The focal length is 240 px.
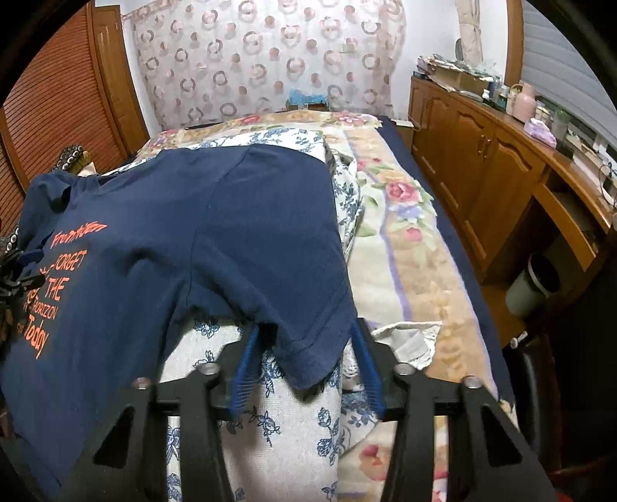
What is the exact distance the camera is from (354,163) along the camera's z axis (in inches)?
27.60

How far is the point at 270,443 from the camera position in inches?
4.04

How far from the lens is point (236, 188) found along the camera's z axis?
219mm

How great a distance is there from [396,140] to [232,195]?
101.6 cm

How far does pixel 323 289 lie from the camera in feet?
0.476

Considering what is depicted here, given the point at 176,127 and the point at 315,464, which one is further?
the point at 176,127

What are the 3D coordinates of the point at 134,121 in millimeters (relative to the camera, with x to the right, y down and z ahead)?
(-1526, -1249, 1408)

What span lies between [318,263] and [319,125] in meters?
1.116

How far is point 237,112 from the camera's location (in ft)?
5.468

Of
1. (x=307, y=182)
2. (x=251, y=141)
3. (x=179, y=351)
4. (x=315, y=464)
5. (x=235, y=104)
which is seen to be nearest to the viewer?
(x=315, y=464)

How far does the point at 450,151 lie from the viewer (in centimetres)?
112.3

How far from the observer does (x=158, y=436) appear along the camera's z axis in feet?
0.158

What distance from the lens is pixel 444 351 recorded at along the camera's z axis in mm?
340

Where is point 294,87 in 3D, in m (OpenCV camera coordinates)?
(-0.111, -1.390, 1.512)

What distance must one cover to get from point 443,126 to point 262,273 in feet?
5.126

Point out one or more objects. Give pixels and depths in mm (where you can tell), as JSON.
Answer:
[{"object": "curtain", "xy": [269, 58]}, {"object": "blue-flowered white quilt", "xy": [292, 416], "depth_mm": 112}, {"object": "wooden cabinet", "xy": [493, 162], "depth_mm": 757}, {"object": "floral blanket", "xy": [408, 239], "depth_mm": 514}, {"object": "grey bin", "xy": [536, 285]}]

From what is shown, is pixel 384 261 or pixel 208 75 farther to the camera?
pixel 208 75

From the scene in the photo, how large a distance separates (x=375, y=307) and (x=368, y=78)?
6.018ft
